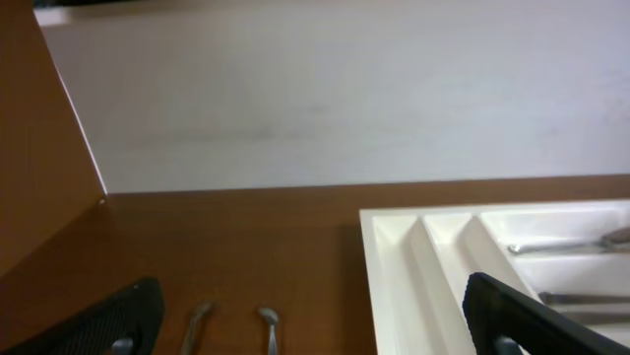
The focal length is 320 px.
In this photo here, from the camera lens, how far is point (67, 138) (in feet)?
2.080

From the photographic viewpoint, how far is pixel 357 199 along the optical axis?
63.3cm

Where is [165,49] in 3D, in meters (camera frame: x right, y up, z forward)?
(-0.281, 0.240, 0.594)

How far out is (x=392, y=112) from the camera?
619 millimetres

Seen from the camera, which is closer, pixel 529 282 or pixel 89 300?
pixel 529 282

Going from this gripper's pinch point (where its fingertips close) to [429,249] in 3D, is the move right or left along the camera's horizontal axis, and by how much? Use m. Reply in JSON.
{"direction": "right", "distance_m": 0.157}

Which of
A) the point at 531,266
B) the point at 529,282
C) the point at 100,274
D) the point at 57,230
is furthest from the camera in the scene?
the point at 57,230

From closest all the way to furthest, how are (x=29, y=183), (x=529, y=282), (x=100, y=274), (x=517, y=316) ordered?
(x=517, y=316) < (x=529, y=282) < (x=100, y=274) < (x=29, y=183)

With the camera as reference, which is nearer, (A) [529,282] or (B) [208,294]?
(A) [529,282]

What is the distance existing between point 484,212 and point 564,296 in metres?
0.140

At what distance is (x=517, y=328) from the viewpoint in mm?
72

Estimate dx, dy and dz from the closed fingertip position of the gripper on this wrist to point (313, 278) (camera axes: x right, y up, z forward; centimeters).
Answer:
(-0.3, -10.8, 35.8)

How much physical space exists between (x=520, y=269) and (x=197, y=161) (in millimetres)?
604

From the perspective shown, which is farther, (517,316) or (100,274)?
(100,274)

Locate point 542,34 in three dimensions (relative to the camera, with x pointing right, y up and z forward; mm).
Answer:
(392, 249, 545)

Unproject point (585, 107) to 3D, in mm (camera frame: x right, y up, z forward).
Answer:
(506, 132, 594)

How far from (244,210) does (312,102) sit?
248 millimetres

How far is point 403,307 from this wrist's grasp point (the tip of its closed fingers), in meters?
0.344

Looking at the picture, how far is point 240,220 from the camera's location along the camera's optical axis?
23.51 inches

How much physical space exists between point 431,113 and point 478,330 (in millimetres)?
582

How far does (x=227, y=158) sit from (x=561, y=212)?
59.7cm

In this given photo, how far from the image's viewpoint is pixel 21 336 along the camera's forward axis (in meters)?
0.399

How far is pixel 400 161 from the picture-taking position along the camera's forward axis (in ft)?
2.166

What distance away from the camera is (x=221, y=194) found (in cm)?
68.8

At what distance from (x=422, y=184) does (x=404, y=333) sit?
36.4cm

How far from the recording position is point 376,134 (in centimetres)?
63.9

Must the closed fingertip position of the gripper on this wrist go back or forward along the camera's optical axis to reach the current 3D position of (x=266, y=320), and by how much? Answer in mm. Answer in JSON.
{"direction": "forward", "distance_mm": 299}
